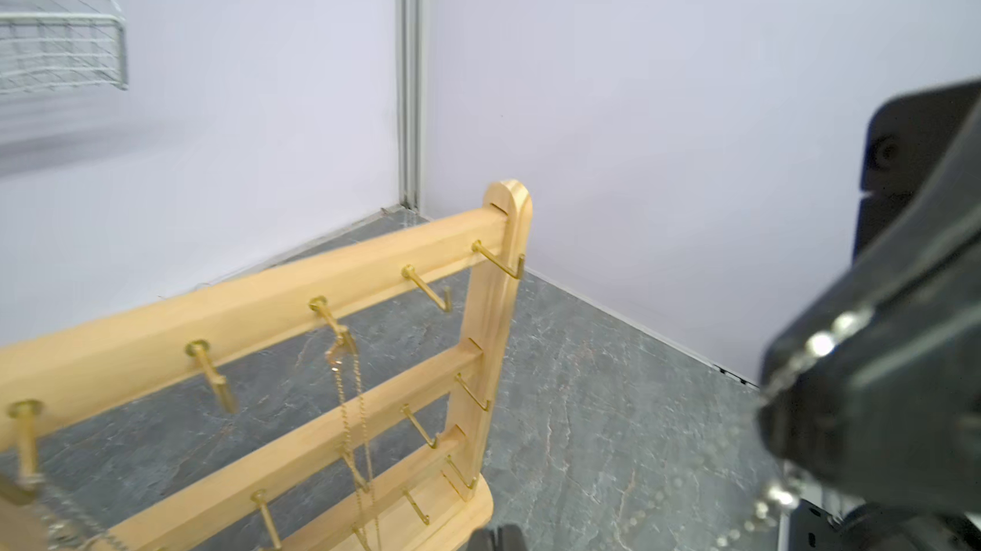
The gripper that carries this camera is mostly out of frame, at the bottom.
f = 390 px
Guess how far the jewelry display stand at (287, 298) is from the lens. 0.15 m
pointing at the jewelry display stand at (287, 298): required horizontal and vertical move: left by 0.08 m; up by 0.03 m
